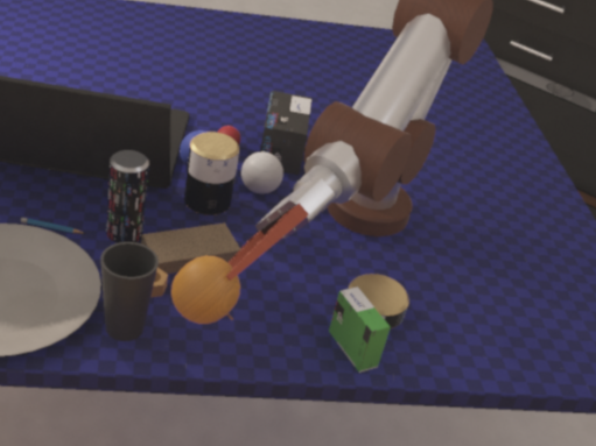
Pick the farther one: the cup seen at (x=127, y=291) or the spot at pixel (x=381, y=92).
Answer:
I'd go with the spot at pixel (x=381, y=92).
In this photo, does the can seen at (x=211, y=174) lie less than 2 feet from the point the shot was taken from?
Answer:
No
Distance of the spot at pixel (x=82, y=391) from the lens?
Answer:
It's about 6.5 feet away.
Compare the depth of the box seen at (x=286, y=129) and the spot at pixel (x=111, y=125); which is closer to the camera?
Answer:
The spot at pixel (x=111, y=125), I think.
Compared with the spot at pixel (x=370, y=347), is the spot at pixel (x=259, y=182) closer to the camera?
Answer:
No
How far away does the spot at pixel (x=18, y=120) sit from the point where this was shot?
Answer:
About 4.1 feet from the camera.
